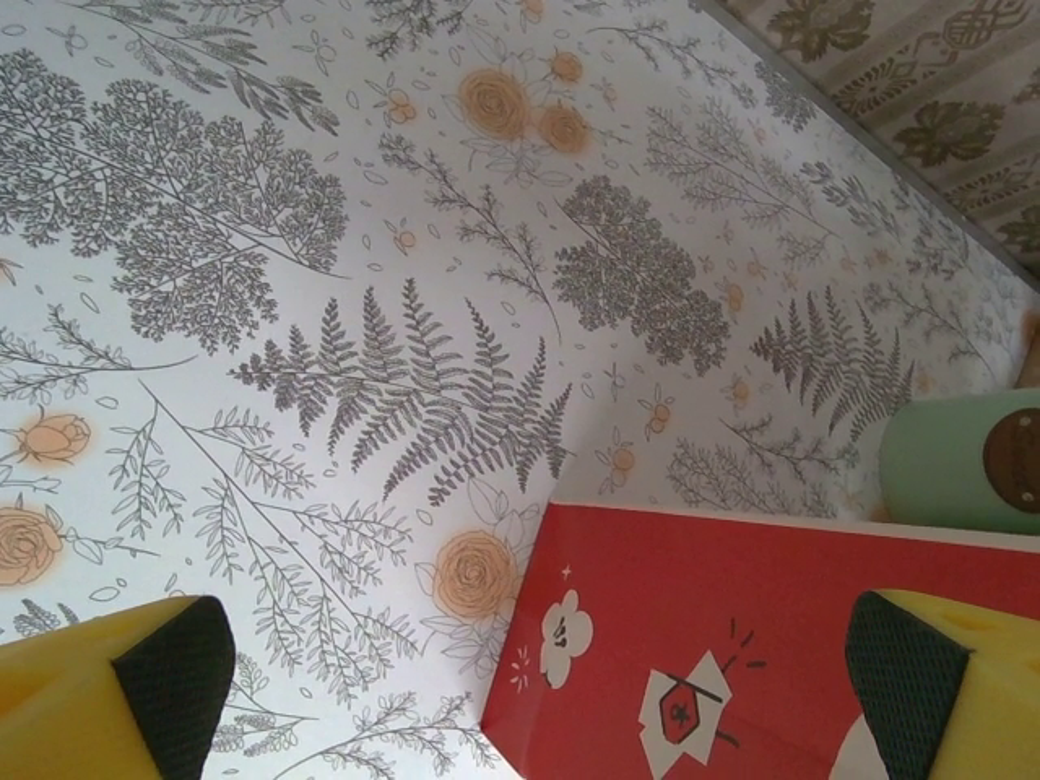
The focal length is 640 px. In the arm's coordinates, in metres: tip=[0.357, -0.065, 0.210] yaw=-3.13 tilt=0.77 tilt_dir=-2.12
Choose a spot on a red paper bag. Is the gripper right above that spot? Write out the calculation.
Red paper bag: at (673, 650)
Where the gripper would land: (320, 550)
Error right in the image: about 0.089 m
Error up in the image: about -0.028 m
Image right, in the arm's axes = (cos(yaw), sin(yaw)) = (cos(-3.13), sin(-3.13)) = (-1.000, -0.012)
Image up, in the arm's axes = (-sin(yaw), cos(yaw)) = (0.012, -1.000)
Move = error right * image right + error up * image up = 0.089 * (-1.000, -0.012) + (-0.028) * (0.012, -1.000) = (-0.089, 0.027) m
Target = tip + move = (0.357, -0.065) + (-0.089, 0.027) = (0.268, -0.038) m
Length of the move = sqrt((-0.089)^2 + 0.027^2) = 0.093 m
Lined up (within 0.02 m)? 0.093 >= 0.02, so no
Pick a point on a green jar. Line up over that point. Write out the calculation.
Green jar: at (959, 455)
Where the gripper would land: (320, 550)
Error right in the image: about 0.360 m
Error up in the image: about 0.043 m
Image right, in the arm's axes = (cos(yaw), sin(yaw)) = (cos(-3.13), sin(-3.13)) = (-1.000, -0.012)
Image up, in the arm's axes = (-sin(yaw), cos(yaw)) = (0.012, -1.000)
Move = error right * image right + error up * image up = 0.360 * (-1.000, -0.012) + 0.043 * (0.012, -1.000) = (-0.359, -0.047) m
Target = tip + move = (0.357, -0.065) + (-0.359, -0.047) = (-0.002, -0.112) m
Length of the move = sqrt((-0.359)^2 + (-0.047)^2) = 0.362 m
Lined up before the move (within 0.02 m)? 0.362 >= 0.02, so no
